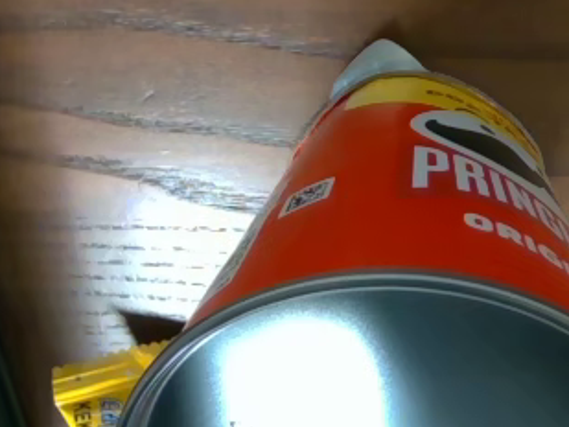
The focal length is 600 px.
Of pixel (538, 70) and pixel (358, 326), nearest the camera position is pixel (358, 326).
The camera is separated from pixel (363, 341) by 6.4 cm.
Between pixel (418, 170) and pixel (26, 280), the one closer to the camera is pixel (418, 170).
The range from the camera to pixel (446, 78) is 13.8 cm.
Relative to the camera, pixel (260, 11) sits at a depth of 14.8 cm.
